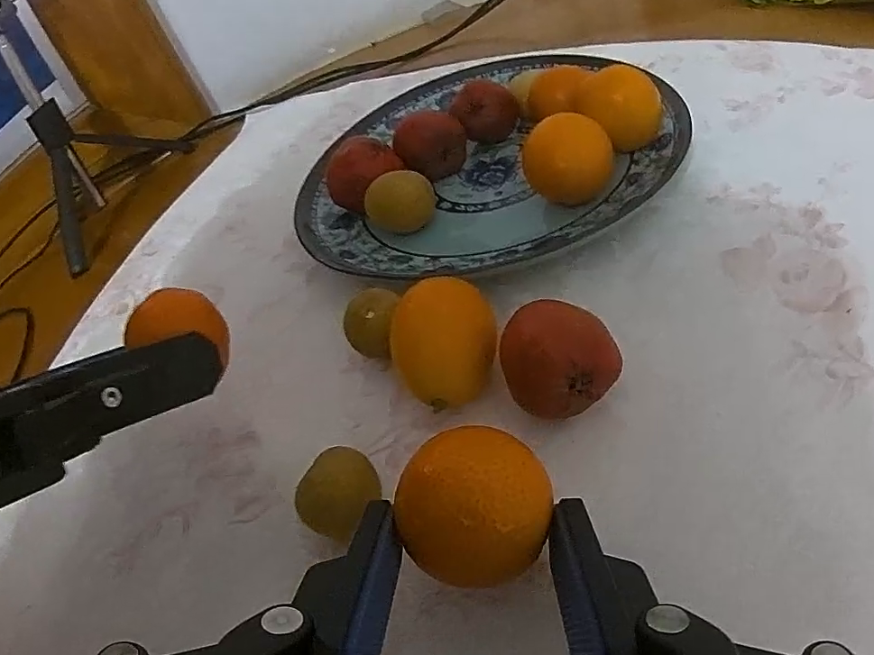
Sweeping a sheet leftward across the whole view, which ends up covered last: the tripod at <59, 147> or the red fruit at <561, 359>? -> The tripod
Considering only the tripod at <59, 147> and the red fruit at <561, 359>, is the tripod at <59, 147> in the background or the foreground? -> The background
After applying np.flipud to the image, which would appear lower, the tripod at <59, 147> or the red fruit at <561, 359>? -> The tripod
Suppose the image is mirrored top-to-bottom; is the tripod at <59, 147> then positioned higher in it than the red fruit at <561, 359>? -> No
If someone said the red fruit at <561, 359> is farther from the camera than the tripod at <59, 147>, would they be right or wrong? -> Wrong
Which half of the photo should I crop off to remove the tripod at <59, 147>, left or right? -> Left
